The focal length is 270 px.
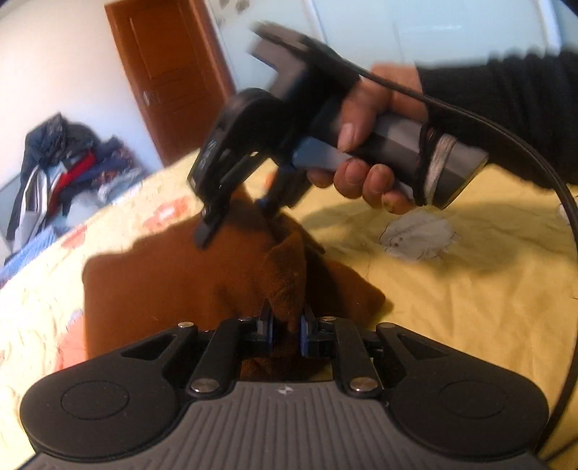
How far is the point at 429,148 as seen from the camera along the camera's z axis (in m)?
0.129

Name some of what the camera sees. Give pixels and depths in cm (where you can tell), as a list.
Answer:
- black cable (523,144)
- wooden door (169,72): 198.2 cm
- yellow flowered bedspread (469,289): 15.7 cm
- brown knitted garment (173,285)

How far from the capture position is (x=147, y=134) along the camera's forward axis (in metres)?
2.084

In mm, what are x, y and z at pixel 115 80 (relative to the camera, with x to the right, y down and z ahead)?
(-1475, -1397, 1715)

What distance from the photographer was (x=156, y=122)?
2087 mm

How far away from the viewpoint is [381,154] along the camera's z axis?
0.147 metres

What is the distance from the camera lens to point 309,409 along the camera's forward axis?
0.052 metres

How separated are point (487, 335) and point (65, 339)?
0.404 m

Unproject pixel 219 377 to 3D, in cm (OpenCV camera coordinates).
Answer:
(-1.7, 3.5, 6.2)

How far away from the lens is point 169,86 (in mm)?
2038

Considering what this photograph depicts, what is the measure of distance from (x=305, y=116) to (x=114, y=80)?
2.524 m

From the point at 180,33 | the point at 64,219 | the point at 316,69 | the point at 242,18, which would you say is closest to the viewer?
the point at 316,69

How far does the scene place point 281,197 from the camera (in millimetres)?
237

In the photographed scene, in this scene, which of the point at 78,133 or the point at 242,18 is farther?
the point at 78,133

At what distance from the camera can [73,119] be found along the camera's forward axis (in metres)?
1.586

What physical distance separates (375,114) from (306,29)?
94.3cm

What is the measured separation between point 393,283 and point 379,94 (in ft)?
0.420

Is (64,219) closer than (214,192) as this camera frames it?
No
